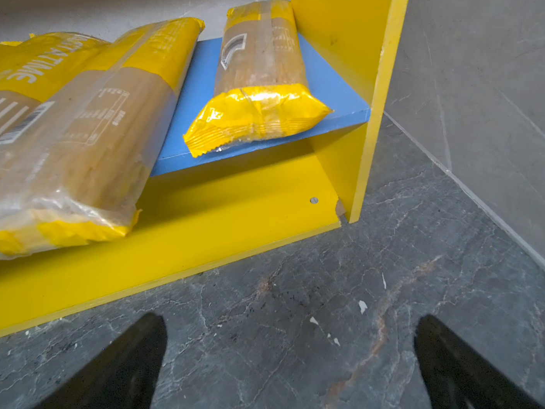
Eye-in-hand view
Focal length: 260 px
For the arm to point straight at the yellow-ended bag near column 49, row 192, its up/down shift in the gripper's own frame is 3 cm up.
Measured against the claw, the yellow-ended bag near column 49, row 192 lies left.
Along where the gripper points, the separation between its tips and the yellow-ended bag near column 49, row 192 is 3 cm.
